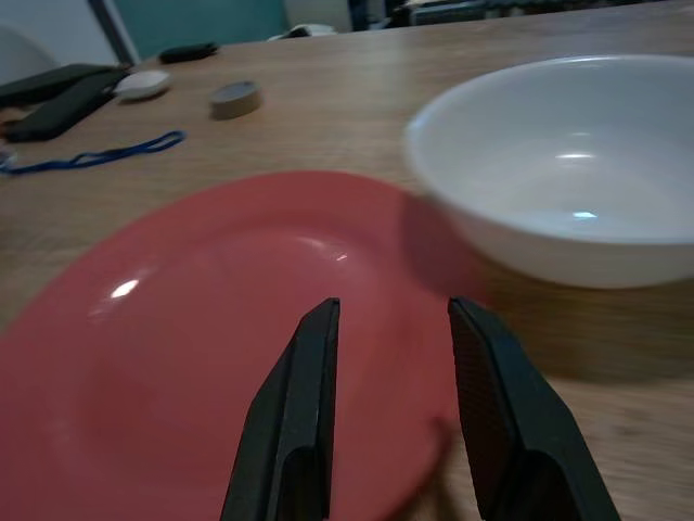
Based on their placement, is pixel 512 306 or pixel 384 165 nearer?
pixel 512 306

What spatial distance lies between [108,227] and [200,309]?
0.388 ft

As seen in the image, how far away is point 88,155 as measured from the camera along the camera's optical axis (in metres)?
0.38

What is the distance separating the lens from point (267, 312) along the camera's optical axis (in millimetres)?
201

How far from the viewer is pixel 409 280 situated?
18.9cm

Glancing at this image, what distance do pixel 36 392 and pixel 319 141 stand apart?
238 millimetres

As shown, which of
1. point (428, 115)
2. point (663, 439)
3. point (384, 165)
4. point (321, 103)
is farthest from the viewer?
point (321, 103)

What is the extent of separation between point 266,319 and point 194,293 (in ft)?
0.15

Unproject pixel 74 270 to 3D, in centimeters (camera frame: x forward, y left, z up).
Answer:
(23.4, 14.6, -1.0)

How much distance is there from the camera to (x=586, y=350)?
6.31 inches

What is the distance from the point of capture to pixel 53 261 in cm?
25.7

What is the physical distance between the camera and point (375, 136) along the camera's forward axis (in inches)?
12.79

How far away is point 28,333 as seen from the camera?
20.3cm

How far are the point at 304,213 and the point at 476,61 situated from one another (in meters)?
0.27

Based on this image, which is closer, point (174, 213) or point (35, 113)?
point (174, 213)

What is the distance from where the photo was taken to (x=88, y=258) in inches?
9.46

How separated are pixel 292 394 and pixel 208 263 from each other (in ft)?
0.57

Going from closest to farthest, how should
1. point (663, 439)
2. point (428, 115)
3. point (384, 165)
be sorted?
point (663, 439) → point (428, 115) → point (384, 165)

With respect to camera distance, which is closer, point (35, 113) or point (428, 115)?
point (428, 115)

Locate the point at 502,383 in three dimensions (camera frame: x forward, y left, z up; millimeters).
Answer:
(74, -27, -22)

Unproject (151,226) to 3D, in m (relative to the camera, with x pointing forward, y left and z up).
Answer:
(0.254, 0.113, 0.015)

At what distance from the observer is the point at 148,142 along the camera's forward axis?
0.38m
